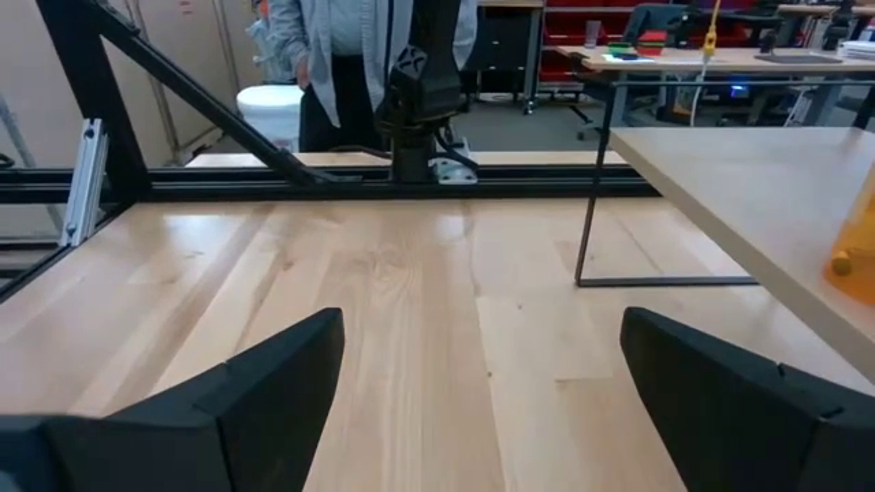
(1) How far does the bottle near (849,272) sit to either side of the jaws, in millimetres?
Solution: 139 to the right
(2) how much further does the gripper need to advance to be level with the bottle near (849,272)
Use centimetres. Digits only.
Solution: 5.1
